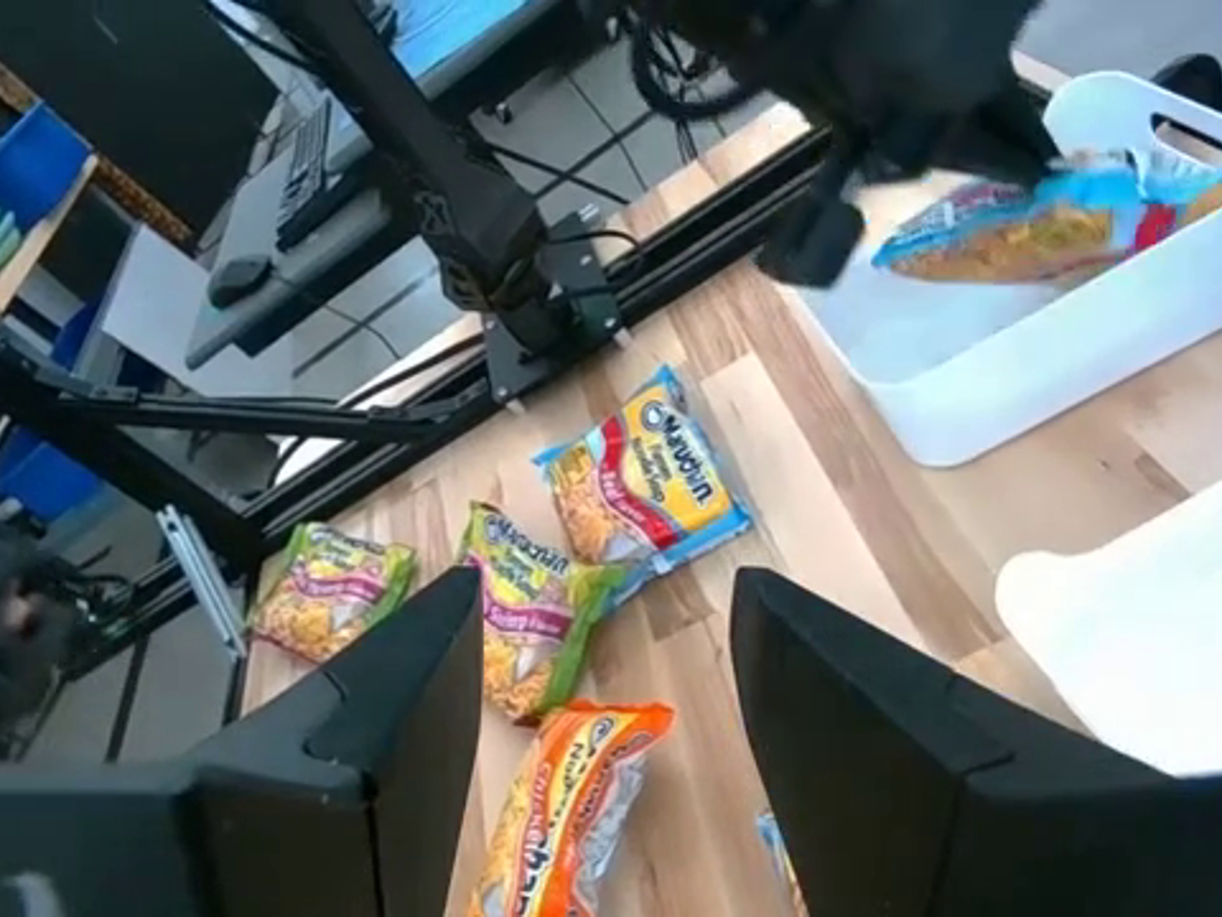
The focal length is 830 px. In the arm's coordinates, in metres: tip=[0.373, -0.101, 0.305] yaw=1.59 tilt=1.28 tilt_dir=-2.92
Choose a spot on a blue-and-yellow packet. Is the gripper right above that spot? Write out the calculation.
Blue-and-yellow packet: pixel (1047, 225)
Spot straight below the gripper: below the picture
Gap right in the picture ≈ 0.154 m
Gap up in the picture ≈ 0.313 m
Picture right, in the arm's axes = (cos(yaw), sin(yaw)) = (cos(1.59), sin(1.59)) = (-0.019, 1.000)
Picture up, in the arm's axes = (-sin(yaw), cos(yaw)) = (-1.000, -0.019)
Move = gap right * picture right + gap up * picture up = 0.154 * (-0.019, 1.000) + 0.313 * (-1.000, -0.019) = (-0.316, 0.148) m
Goal = tip + move = (0.373, -0.101) + (-0.316, 0.148) = (0.057, 0.047) m
Distance to move = sqrt((-0.316)^2 + 0.148^2) = 0.349 m
Lined up (within 0.02 m)? 0.349 >= 0.02, so no
